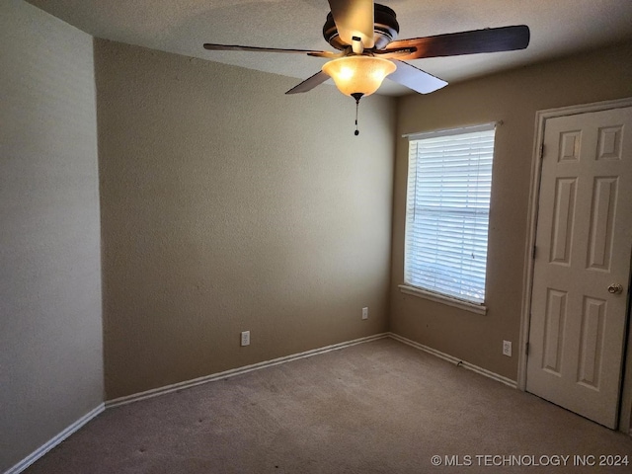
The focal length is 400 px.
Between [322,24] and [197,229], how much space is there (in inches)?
65.5

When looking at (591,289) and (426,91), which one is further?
(591,289)

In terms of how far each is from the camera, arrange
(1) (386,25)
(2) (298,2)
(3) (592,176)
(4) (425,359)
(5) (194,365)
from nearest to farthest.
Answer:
1. (1) (386,25)
2. (2) (298,2)
3. (3) (592,176)
4. (5) (194,365)
5. (4) (425,359)

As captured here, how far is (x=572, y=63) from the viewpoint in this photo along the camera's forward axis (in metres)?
2.74

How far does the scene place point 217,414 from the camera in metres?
2.72

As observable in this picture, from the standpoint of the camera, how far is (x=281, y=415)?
8.93 ft

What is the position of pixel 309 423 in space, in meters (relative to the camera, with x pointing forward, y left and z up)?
(2.63, 0.04, -1.22)

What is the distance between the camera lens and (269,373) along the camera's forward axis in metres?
3.34

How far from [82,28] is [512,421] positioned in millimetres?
3678

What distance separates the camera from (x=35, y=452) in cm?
222

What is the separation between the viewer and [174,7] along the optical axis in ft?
6.98

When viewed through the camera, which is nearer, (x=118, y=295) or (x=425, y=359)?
(x=118, y=295)

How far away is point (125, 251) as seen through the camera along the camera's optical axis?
2.77 metres

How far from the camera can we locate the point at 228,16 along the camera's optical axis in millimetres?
2219

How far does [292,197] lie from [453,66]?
1622mm

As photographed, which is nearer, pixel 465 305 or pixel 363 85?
pixel 363 85

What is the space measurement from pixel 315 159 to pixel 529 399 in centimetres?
254

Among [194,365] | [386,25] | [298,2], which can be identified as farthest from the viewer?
[194,365]

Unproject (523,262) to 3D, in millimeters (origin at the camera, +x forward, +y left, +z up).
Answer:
(3088, -1594, -193)

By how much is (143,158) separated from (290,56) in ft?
4.10

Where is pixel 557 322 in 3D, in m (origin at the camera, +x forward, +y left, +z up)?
(2.89, -1.73, -0.61)

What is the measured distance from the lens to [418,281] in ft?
13.1

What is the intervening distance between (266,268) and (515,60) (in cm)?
246
